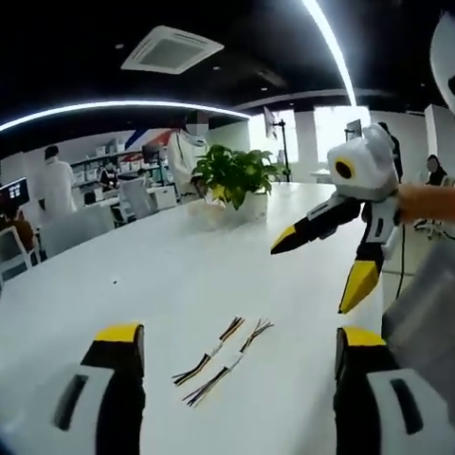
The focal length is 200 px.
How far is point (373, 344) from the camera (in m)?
0.075
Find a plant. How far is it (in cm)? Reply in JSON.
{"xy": [233, 174], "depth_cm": 72.7}
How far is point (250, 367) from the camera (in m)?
0.231
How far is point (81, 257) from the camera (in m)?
0.630
